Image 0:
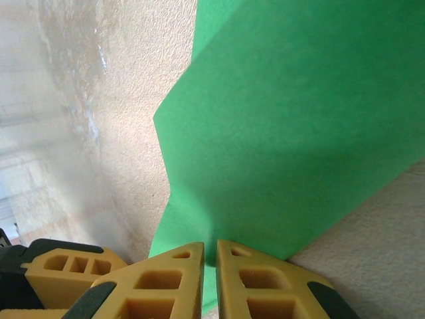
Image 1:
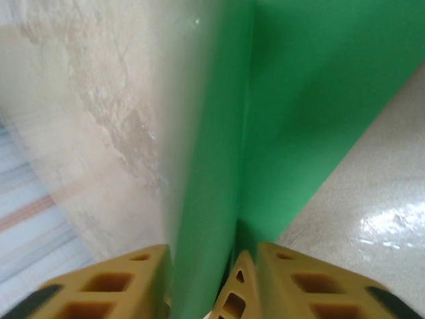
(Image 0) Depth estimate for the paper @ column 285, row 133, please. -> 6.5 centimeters
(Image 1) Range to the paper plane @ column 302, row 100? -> 11.6 centimeters
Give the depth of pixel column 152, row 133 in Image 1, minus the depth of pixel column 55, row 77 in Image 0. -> 5.3 centimeters
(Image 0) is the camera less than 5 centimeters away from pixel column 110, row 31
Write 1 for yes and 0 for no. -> 0
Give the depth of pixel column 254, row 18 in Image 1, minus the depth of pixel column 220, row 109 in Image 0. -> 3.9 centimeters
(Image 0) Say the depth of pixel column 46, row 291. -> 13.7 centimeters
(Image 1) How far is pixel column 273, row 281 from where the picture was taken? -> 7.1 centimeters
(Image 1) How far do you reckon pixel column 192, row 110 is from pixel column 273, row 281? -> 12.5 centimeters
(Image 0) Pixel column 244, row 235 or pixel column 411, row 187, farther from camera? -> Pixel column 244, row 235
